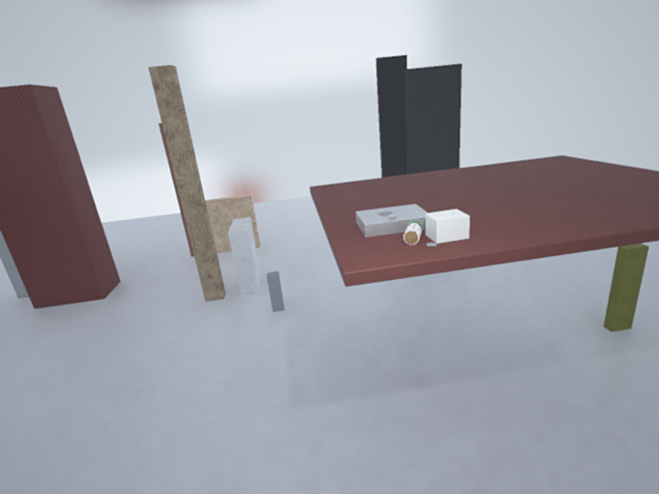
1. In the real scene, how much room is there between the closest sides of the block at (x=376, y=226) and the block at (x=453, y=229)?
36mm
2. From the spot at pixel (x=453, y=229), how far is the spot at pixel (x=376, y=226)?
172mm
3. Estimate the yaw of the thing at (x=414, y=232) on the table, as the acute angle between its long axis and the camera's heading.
21°
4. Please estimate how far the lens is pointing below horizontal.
21°
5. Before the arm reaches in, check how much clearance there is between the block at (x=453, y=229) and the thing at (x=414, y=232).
7mm
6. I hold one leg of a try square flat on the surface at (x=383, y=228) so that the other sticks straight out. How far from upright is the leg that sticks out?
90°
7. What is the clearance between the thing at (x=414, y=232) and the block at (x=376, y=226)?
24mm
